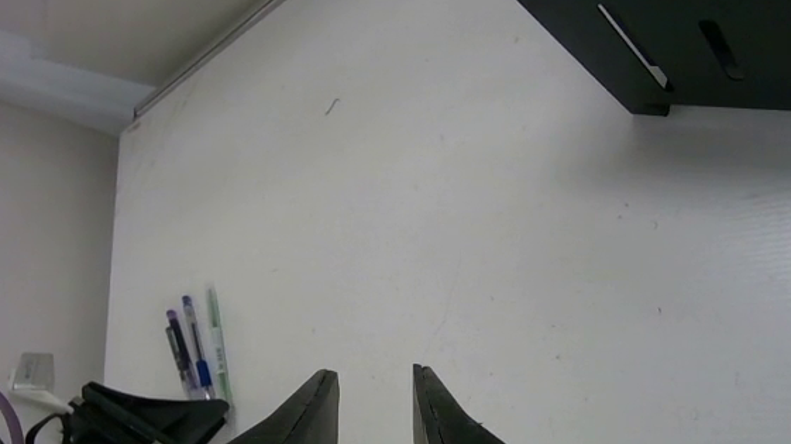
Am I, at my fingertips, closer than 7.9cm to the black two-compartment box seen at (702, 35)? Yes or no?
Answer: No.
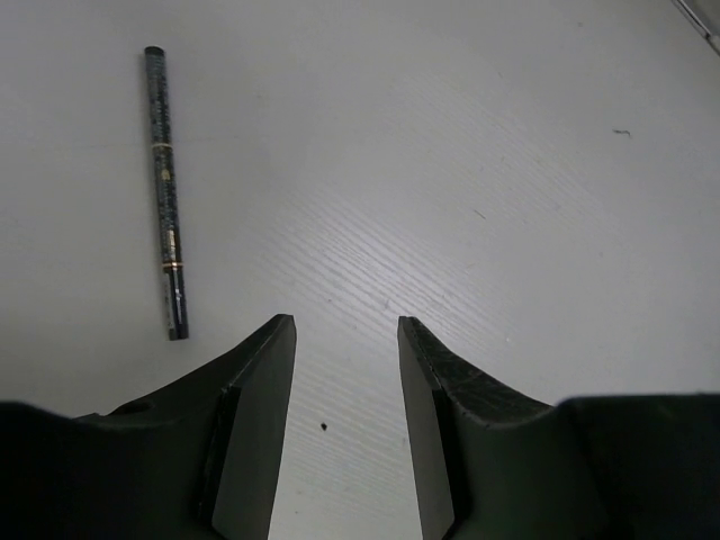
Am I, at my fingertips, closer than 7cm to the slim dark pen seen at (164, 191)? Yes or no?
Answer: No.
